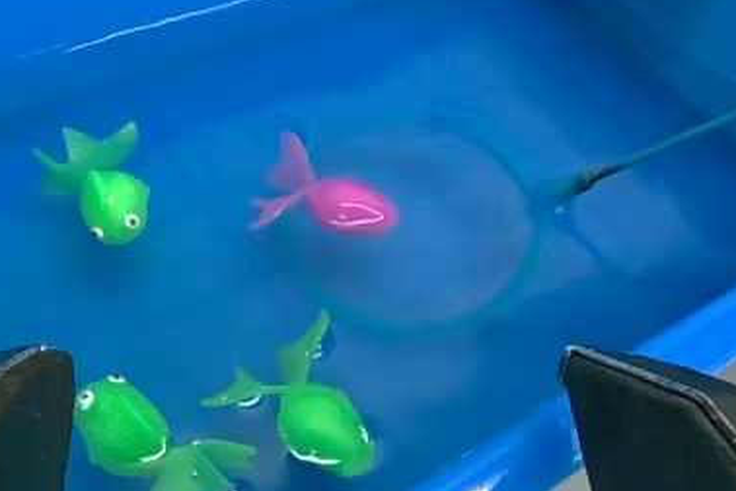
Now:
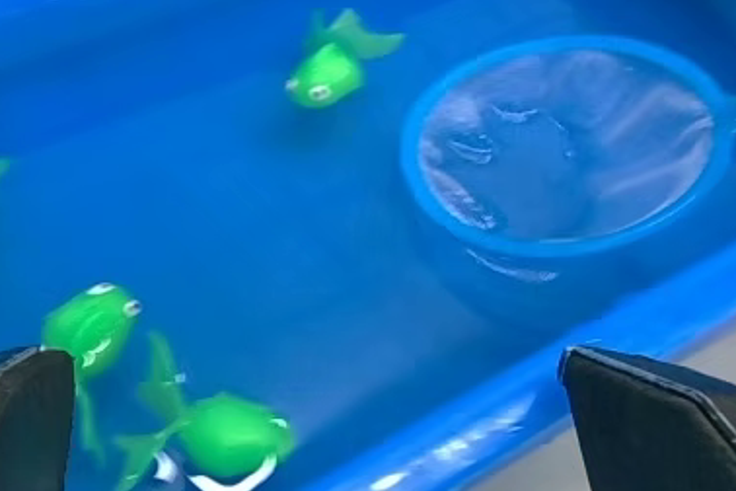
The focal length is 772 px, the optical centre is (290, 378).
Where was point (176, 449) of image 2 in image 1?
moved
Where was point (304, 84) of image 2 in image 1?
moved
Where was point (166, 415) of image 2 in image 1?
moved
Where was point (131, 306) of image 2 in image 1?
moved
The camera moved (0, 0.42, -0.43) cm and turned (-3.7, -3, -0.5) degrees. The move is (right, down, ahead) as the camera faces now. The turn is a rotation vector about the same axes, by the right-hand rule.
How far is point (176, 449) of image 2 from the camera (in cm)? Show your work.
Match in image 1: it moved, so can't triangulate
Depth ≈ 16.1 cm
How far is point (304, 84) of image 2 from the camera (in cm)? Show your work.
Match in image 1: it moved, so can't triangulate
Depth ≈ 19.4 cm
